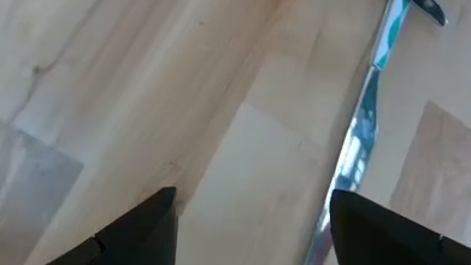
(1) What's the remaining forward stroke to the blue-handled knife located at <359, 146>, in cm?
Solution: 7.8
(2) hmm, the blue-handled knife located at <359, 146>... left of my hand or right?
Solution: right
